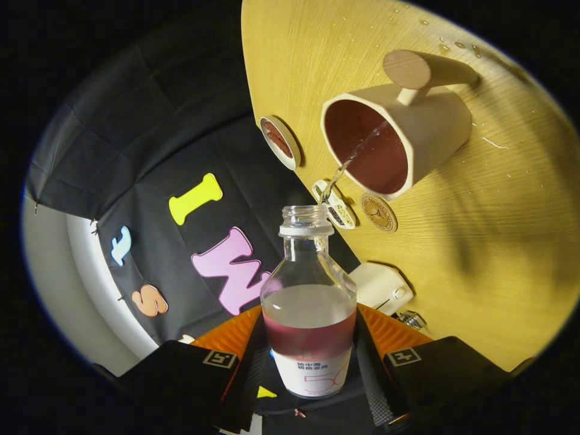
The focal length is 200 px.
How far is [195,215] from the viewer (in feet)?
2.833

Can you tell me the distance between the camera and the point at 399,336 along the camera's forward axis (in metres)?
0.079

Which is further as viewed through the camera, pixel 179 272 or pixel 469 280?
pixel 179 272

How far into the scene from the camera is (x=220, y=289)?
785 millimetres

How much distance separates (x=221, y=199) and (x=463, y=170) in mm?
881

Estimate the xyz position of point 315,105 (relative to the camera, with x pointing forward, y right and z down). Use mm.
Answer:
(340, 44, -262)

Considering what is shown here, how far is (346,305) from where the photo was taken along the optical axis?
0.321ft

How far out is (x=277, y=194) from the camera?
2.817 feet

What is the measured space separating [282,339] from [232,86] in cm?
112.3

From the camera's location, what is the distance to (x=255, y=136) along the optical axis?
0.939 meters

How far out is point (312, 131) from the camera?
1.411 feet

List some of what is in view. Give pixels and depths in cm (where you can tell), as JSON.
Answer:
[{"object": "cup", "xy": [396, 136]}, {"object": "worktop", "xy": [483, 254], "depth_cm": 16.8}, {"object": "small round badge", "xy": [379, 212], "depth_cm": 37.9}, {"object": "bottle", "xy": [309, 302], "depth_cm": 9.6}]

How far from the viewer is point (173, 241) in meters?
0.846

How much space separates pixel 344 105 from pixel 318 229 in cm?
9.8

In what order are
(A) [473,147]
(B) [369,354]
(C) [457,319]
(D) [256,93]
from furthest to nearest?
(D) [256,93] → (C) [457,319] → (A) [473,147] → (B) [369,354]

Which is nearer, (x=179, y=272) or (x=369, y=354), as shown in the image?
(x=369, y=354)

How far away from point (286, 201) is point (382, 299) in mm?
594

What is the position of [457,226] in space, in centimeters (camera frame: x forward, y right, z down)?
(20.1, 22.8, 1.1)
